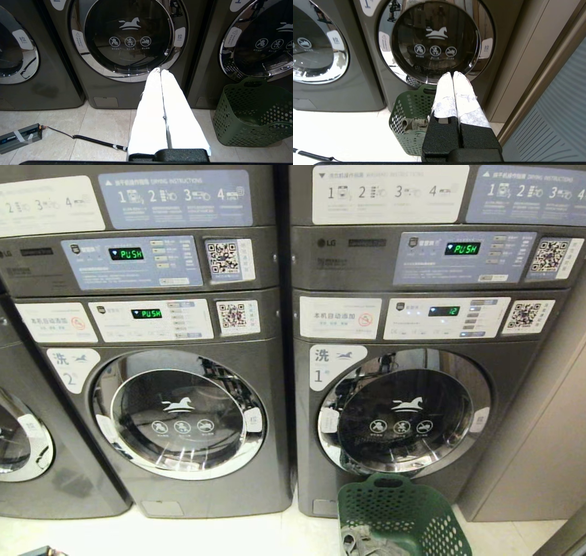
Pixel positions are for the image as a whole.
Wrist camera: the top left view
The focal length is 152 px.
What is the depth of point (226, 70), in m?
0.820
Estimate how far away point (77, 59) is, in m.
0.768
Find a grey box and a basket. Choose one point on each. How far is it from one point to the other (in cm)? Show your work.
Grey box: at (20, 137), depth: about 90.5 cm
Basket: at (252, 119), depth: about 102.9 cm
Difference in the image plane: about 148.8 cm
Depth difference = 102.9 - 90.5 = 12.4 cm
Distance = sqrt(difference in the image plane^2 + depth difference^2) = sqrt(148.8^2 + 12.4^2) = 149.3 cm
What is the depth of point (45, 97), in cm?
98.4
